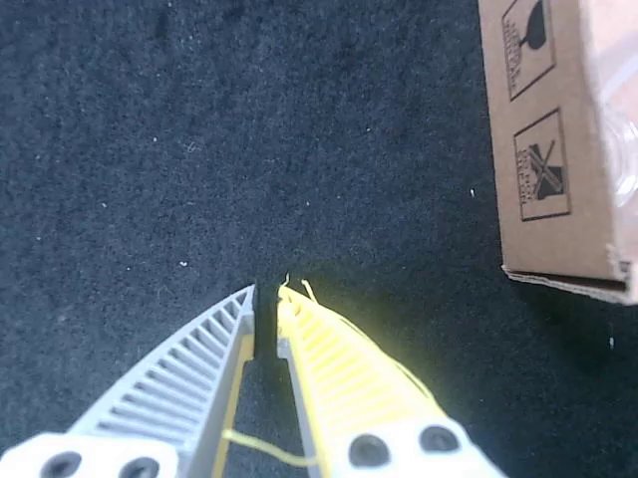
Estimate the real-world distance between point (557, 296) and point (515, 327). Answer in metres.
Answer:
0.015 metres
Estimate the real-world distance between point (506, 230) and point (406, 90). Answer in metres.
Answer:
0.051 metres
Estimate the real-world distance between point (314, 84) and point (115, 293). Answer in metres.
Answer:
0.086 metres
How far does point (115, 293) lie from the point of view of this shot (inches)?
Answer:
5.3 inches
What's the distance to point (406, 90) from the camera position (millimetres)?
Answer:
136 millimetres
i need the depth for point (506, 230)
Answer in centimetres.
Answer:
13.0 centimetres
